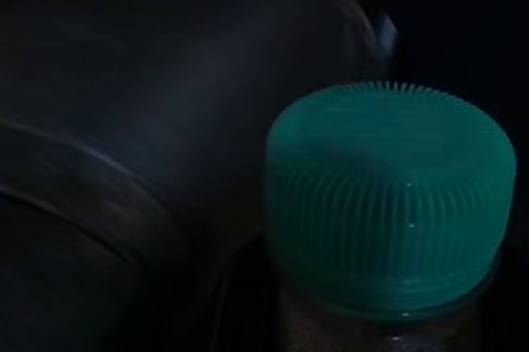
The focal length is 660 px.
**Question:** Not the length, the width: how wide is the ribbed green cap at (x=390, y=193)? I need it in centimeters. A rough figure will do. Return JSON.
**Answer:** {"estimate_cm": 3}

